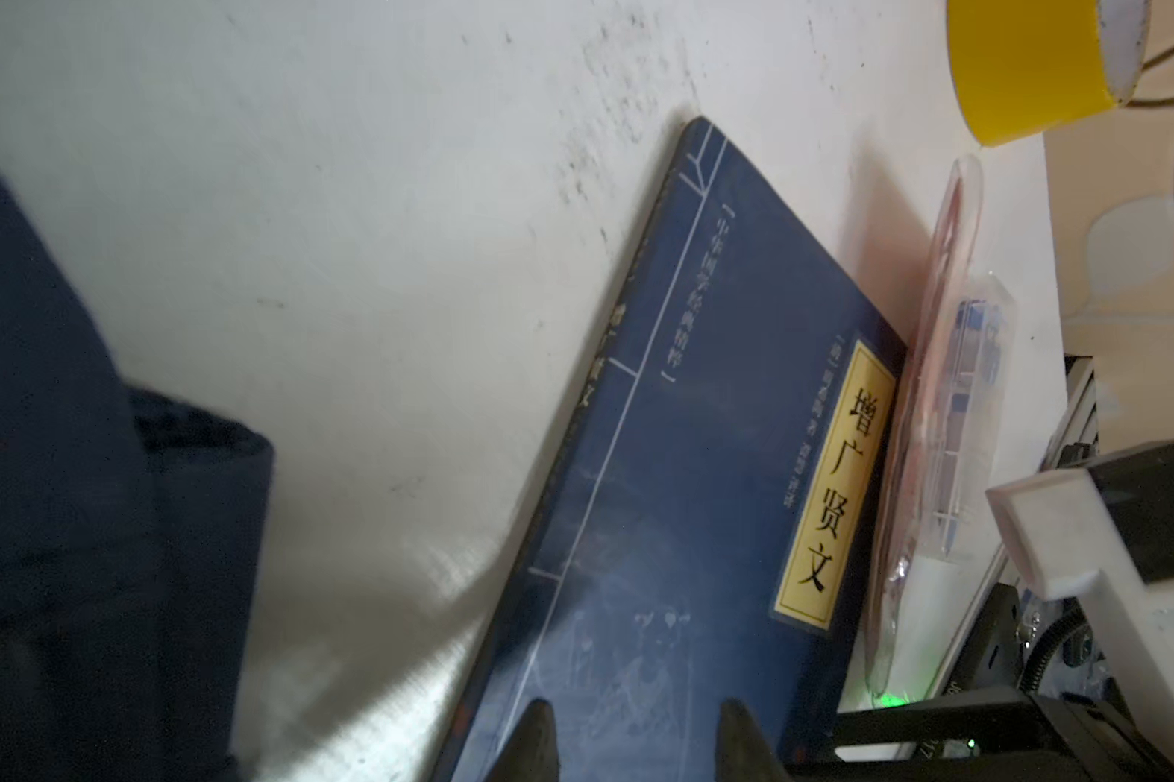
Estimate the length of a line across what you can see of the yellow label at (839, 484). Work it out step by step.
Real span ≈ 9.3 cm
Opposite edges: (800, 621), (877, 356)
Span in pixels = √((877 - 800)² + (621 - 356)²) = 276 px
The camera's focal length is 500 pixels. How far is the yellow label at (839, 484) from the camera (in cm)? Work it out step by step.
Depth = focal length × real span / span in pixels = 500 × 9.3 / 276 = 16.8 cm
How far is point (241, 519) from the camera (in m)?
0.075
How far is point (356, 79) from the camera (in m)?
0.089
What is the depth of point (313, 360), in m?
0.090
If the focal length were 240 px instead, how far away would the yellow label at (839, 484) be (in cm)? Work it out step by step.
Depth = focal length × real span / span in pixels = 240 × 9.3 / 276 = 8.1 cm
